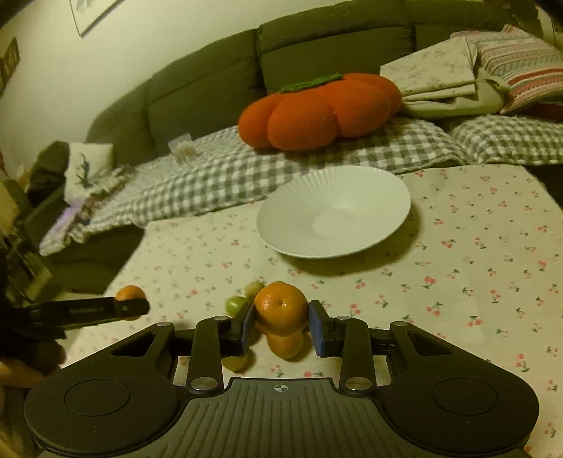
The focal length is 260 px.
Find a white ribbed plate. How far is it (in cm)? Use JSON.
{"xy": [333, 212], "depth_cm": 39.1}
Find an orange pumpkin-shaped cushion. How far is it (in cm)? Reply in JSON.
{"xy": [302, 118], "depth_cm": 41.7}
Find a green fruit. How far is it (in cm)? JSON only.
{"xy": [231, 304], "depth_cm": 27.7}
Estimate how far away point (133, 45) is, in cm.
95.0
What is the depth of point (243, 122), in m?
0.496
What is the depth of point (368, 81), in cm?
43.2
